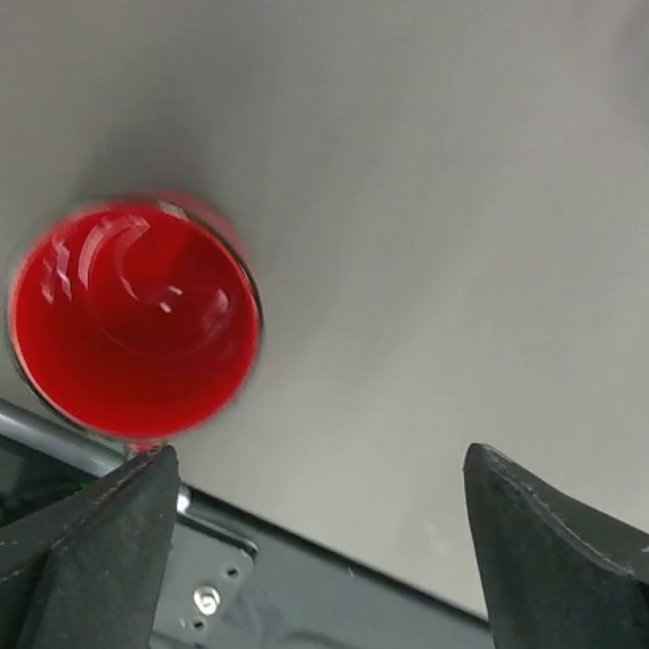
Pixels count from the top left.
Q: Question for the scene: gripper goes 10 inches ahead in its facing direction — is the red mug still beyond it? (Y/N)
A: N
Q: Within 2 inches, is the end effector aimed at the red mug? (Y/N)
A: N
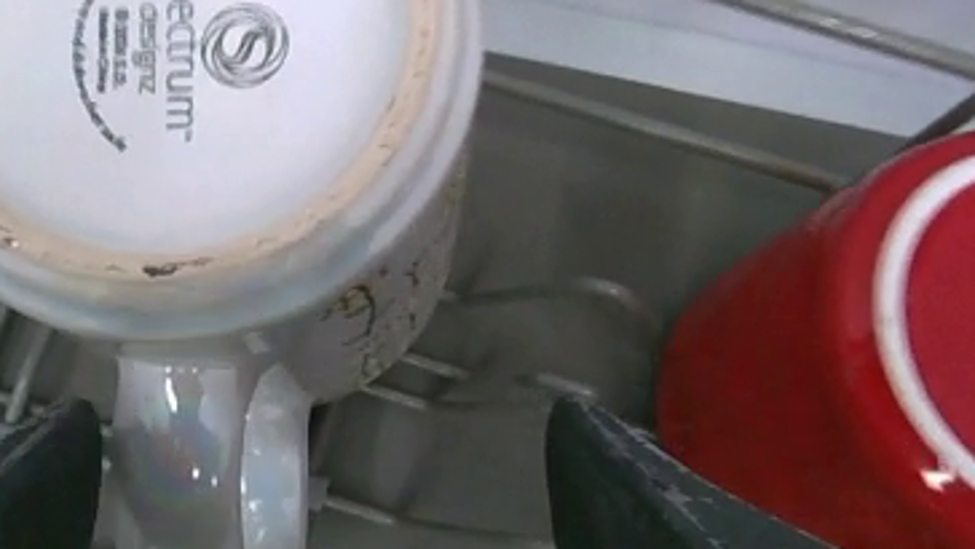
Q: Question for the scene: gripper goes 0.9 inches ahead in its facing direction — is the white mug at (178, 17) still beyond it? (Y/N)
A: Y
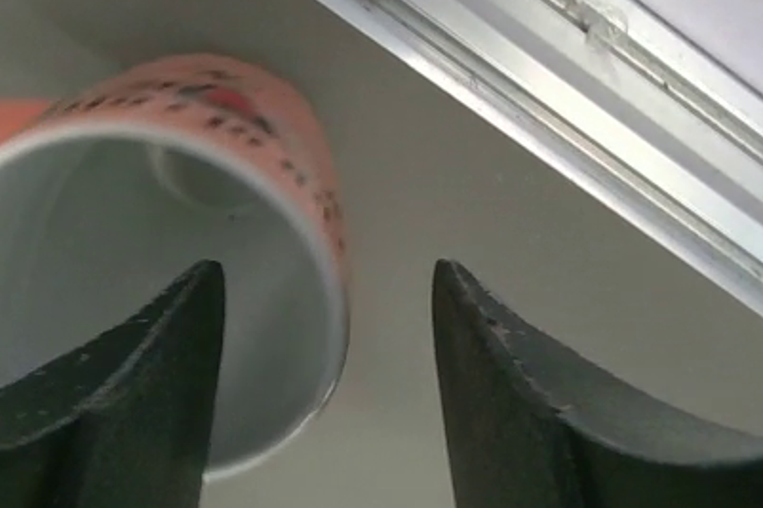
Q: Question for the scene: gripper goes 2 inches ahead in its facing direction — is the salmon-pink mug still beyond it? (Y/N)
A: N
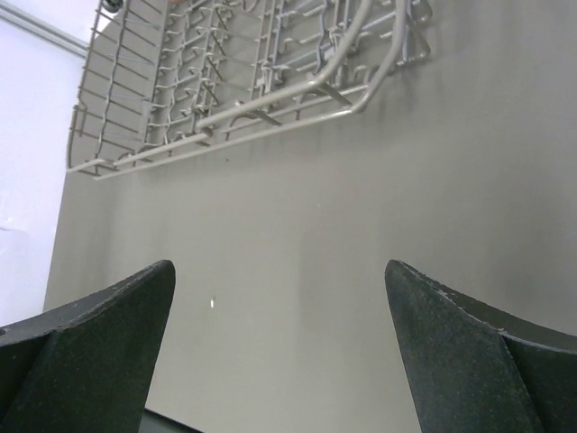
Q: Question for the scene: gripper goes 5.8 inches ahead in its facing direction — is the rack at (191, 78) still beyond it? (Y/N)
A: Y
